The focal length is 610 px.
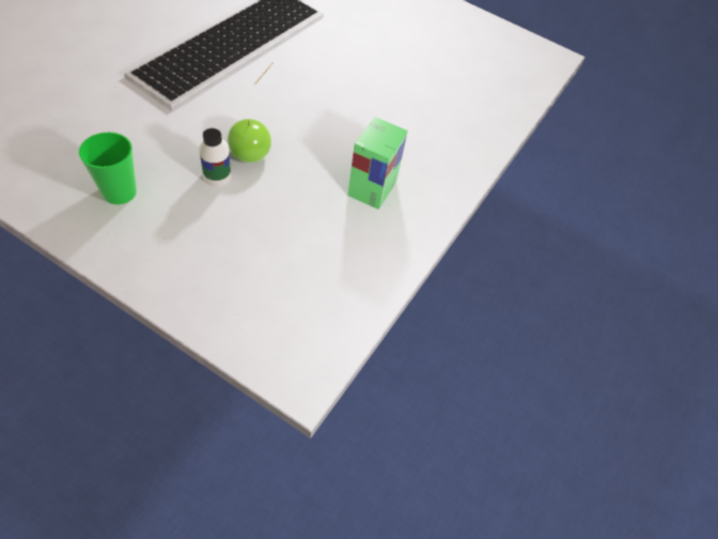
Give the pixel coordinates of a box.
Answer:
(376,162)

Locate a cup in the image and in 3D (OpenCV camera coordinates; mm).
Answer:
(110, 178), at (-382, -141, 950)

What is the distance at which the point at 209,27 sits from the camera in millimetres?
1278

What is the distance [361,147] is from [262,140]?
18.9 centimetres

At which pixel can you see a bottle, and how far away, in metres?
(215, 158), 1.001 metres

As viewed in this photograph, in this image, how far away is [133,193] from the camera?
1013 millimetres

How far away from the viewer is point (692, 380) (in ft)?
6.220

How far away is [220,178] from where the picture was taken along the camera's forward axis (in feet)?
3.416

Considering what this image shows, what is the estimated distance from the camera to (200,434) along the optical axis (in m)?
1.650

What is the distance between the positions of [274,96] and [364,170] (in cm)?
31.4

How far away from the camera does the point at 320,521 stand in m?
1.556

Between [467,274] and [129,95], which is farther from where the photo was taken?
[467,274]

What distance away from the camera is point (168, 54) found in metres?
1.212

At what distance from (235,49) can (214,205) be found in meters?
0.396

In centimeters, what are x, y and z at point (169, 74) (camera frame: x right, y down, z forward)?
(-36.2, -37.3, 117.9)

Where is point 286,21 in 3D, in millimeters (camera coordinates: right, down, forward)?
(-154, -529, 1311)

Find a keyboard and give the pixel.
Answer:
(221, 50)

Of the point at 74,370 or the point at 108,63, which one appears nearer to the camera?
the point at 108,63

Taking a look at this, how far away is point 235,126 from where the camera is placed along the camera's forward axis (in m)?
1.051

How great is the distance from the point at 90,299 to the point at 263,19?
101.6cm

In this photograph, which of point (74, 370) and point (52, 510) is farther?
point (74, 370)
